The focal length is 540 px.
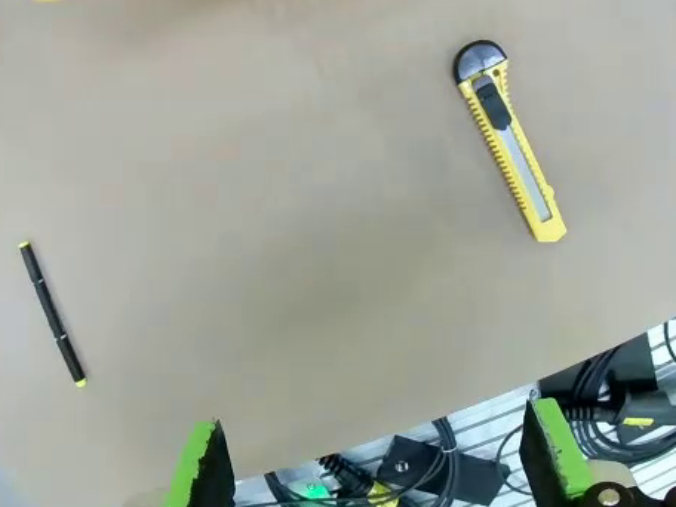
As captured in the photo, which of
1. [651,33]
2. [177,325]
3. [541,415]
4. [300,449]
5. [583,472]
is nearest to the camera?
[583,472]

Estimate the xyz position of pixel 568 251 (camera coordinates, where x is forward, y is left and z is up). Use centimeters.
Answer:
(36.5, -16.7, 0.2)

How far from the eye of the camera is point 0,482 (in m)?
1.729

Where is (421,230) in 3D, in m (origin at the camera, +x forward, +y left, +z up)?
(0.369, -0.058, 0.016)

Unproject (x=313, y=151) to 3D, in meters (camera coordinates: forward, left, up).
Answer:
(0.359, 0.017, 0.069)

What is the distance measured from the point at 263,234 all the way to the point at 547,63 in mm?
232

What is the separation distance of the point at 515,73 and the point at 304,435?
1.060 feet

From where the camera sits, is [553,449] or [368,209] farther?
[368,209]

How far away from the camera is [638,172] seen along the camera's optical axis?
34.4cm

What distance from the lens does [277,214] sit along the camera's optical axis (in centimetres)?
37.4

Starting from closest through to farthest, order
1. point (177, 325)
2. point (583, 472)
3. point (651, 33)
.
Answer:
point (583, 472), point (651, 33), point (177, 325)

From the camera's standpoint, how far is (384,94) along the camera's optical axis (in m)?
0.344

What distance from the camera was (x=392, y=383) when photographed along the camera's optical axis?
0.408 metres

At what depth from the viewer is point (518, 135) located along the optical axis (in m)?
0.337

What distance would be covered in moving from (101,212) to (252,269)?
4.97 inches

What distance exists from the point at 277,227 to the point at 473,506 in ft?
1.529

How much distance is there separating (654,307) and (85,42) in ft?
1.573

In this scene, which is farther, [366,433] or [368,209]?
[366,433]

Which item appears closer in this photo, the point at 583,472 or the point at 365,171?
the point at 583,472

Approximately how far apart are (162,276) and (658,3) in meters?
0.422

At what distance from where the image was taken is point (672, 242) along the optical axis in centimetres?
35.6

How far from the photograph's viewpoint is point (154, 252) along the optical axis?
0.390 m

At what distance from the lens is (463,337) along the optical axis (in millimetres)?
392
